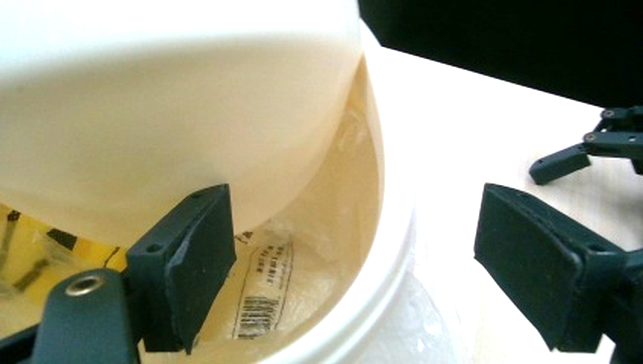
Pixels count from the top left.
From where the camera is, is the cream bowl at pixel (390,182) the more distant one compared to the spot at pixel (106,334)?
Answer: Yep
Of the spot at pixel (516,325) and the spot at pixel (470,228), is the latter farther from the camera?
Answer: Yep
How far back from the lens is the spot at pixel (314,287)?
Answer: About 21.5 centimeters
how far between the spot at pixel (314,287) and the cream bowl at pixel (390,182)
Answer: About 14.4 centimeters
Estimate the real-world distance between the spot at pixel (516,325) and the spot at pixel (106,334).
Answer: About 22.9 centimeters
